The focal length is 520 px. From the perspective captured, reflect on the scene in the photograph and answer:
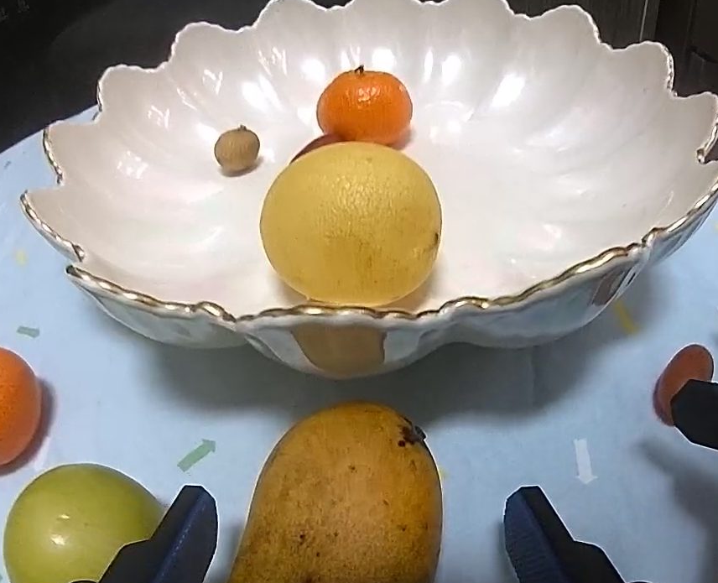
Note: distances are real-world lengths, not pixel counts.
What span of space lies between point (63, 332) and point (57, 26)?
43.2 centimetres

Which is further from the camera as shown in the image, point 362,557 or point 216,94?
point 216,94

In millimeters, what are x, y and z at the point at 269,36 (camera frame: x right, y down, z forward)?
(-55, -161, 291)

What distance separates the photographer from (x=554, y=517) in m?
0.089

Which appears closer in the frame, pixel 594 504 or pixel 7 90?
pixel 594 504

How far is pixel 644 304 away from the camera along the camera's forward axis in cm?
18.0

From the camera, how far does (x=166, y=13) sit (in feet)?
1.484

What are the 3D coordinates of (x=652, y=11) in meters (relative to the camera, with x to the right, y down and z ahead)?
(0.341, -0.346, 0.474)

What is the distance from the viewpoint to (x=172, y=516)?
9.3 cm

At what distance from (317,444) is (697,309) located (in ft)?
0.529

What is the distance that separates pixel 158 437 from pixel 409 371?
88 mm

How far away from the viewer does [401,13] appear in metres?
0.293

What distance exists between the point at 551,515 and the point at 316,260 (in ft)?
0.314

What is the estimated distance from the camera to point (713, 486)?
0.414 ft

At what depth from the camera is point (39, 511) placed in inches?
3.84

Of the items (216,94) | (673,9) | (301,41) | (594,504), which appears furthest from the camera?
(673,9)

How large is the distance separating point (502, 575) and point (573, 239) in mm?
129

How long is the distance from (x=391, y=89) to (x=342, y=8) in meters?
0.104

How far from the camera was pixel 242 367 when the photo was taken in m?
0.178

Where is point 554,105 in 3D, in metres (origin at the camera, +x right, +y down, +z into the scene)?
(0.104, -0.104, 0.254)

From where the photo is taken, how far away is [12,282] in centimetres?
22.6

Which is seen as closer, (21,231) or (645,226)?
(645,226)

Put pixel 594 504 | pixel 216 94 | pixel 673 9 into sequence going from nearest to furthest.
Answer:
pixel 594 504 → pixel 216 94 → pixel 673 9
